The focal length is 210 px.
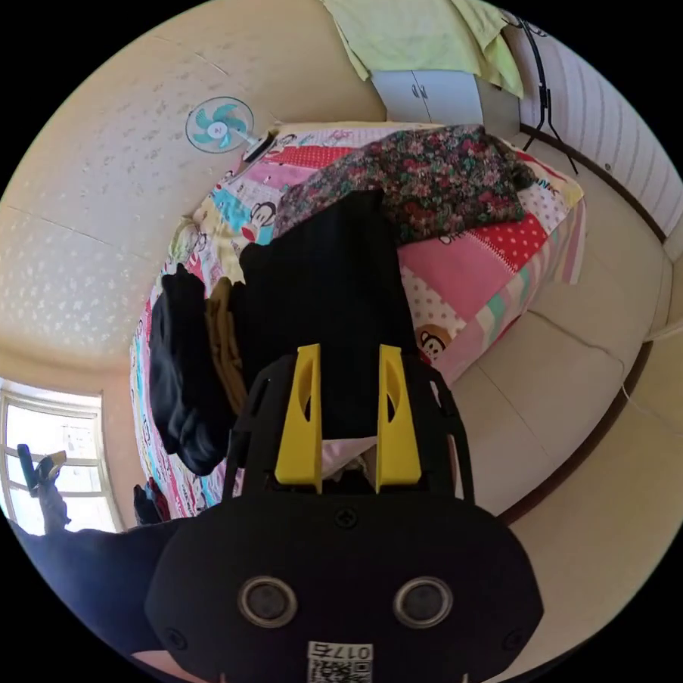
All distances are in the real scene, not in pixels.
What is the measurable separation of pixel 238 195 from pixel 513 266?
1020 mm

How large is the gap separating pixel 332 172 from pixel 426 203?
0.267 metres

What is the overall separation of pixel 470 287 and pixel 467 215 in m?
0.128

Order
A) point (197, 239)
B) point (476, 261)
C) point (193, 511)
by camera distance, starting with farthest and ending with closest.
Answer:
point (197, 239)
point (193, 511)
point (476, 261)

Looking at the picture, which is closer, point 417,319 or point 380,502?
point 380,502

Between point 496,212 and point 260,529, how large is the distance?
0.442 meters

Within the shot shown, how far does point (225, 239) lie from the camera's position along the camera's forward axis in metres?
0.690

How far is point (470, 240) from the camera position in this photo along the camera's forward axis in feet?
0.971

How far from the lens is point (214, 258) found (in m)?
0.702

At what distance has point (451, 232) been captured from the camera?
1.020ft

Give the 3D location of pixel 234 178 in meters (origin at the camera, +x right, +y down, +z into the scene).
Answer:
(-0.568, -0.874, 0.851)

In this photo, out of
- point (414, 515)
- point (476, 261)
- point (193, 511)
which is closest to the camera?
point (414, 515)

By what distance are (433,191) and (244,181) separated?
0.896 metres

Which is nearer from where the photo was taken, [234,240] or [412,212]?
[412,212]

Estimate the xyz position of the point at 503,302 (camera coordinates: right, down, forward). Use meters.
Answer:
(0.269, -0.068, 0.289)

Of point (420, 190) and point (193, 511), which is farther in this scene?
point (193, 511)

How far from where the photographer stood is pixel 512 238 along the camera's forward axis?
26.0cm

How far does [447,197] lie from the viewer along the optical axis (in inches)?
11.88

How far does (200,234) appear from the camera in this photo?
85.1 centimetres

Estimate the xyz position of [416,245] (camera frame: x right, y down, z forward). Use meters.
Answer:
(0.131, -0.171, 0.340)

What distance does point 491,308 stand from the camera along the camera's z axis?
294mm

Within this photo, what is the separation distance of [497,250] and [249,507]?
16.25 inches

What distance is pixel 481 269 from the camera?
0.949 feet
